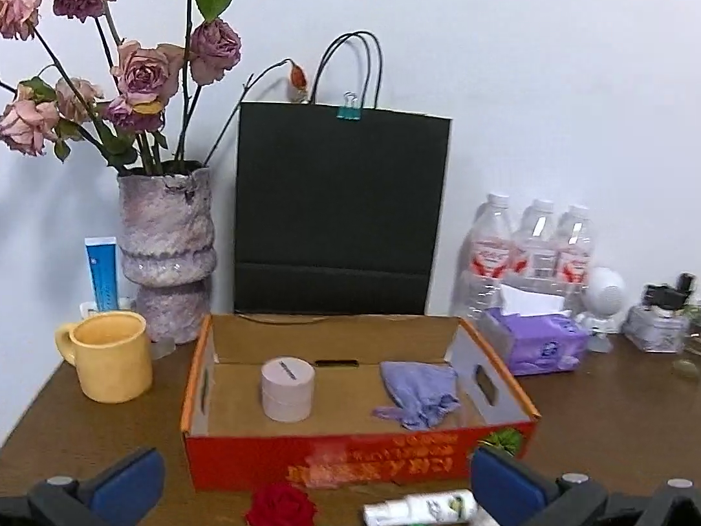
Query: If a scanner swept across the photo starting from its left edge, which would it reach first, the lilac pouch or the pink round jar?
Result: the pink round jar
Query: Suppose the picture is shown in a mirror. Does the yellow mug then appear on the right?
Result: yes
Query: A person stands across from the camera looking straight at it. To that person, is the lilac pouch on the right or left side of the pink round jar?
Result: left
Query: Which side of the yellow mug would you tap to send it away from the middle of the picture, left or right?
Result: right
